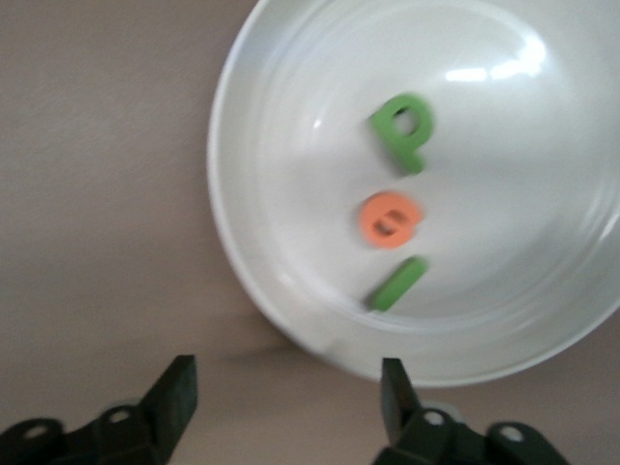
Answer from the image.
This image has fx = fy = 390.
Distance between pixel (586,305) and pixel (375,91) please
In centimetres, please.

13.8 cm

From this vantage point, how far off is pixel (278,410)? In centimetres, please.

21.5 cm

What's the camera's distance to pixel (586,305)? In centimetres, please.

17.9 cm

How far back from the lens is pixel (311,75)? In centimetres, please.

16.5 cm

So how far is pixel (261,75) from pixel (311,75)? In centimetres, please.

2.2 cm

what is distance of pixel (375,91) to the camera
In centimetres, please.

16.9 cm

